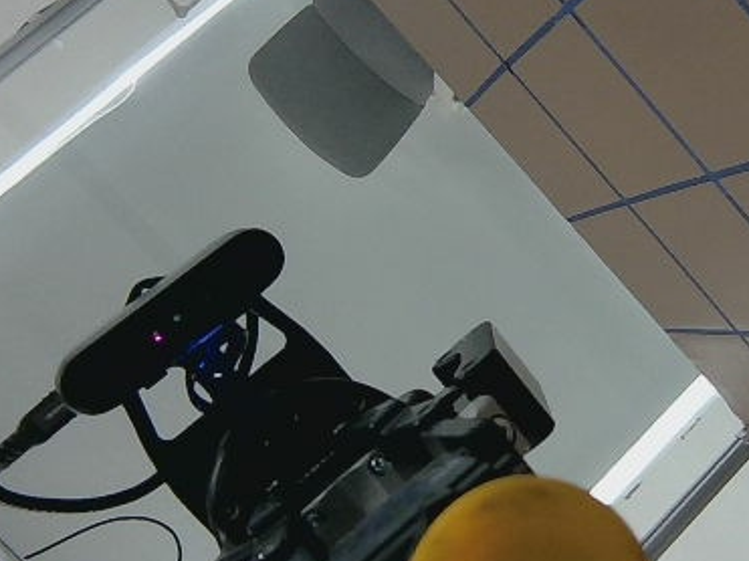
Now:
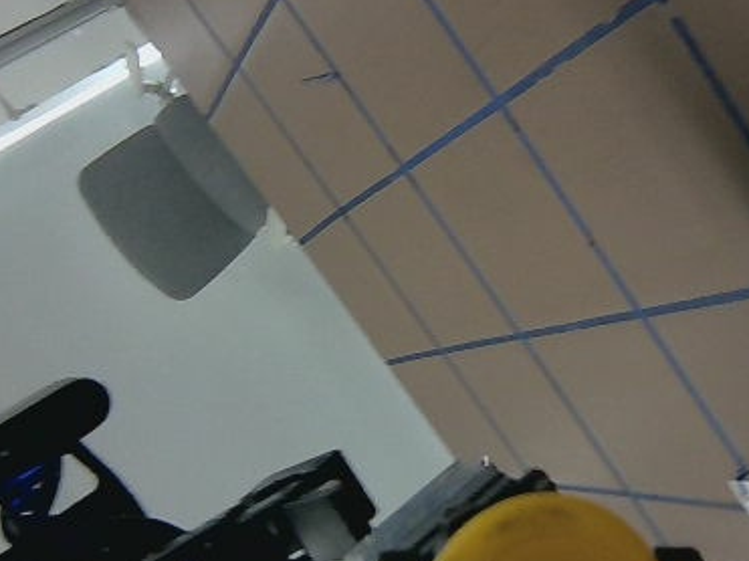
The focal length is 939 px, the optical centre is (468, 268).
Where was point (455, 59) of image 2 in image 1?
out of view
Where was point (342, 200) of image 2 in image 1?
[505, 53]
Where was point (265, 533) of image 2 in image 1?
moved
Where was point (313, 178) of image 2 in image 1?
[474, 33]
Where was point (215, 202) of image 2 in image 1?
[380, 76]
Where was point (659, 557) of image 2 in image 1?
on the gripper
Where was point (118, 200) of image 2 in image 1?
[288, 85]
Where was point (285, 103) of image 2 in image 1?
out of view
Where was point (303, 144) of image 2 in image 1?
out of view
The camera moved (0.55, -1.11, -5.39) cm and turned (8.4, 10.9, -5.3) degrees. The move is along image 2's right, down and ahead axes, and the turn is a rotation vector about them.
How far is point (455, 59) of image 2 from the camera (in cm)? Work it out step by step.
Same point in image 1: out of view, so can't triangulate
Depth by eye ≈ 86.2 cm
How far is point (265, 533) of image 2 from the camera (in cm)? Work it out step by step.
Same point in image 1: it moved, so can't triangulate
Depth by eye ≈ 31.6 cm
